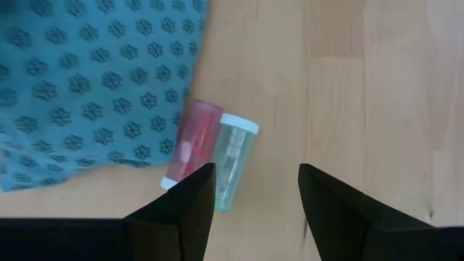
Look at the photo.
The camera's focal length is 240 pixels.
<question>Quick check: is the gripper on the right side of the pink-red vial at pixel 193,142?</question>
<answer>Yes.</answer>
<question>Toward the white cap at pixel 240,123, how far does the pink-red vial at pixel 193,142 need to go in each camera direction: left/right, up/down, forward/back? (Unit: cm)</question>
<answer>3.1 to the right; 1.3 up; 0.9 forward</answer>
